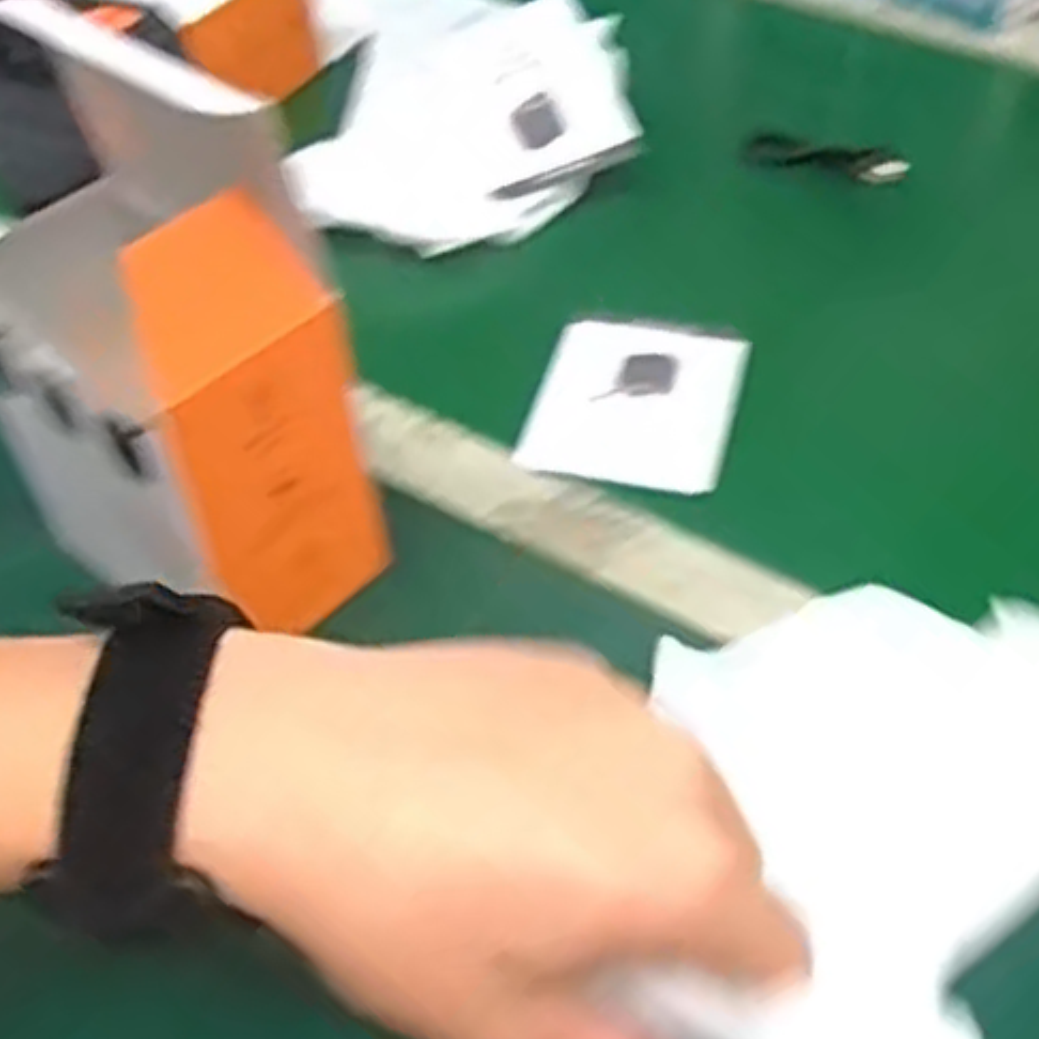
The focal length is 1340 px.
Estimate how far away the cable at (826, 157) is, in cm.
63.5
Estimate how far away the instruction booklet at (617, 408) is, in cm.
52.1
